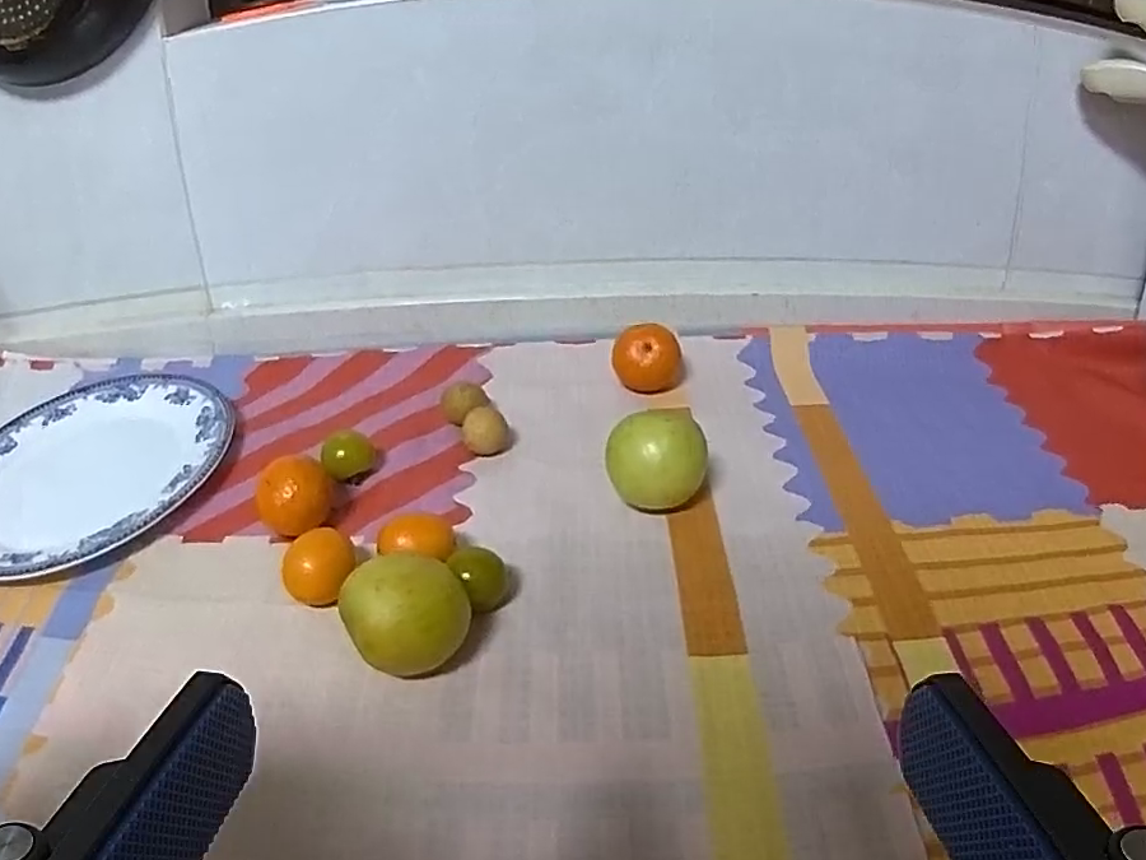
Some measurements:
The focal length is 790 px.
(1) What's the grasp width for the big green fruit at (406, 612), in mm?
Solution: Approximately 48mm
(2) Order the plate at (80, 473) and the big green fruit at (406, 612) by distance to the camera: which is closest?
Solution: The big green fruit
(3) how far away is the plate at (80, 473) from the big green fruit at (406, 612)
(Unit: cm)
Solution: Approximately 29.6cm
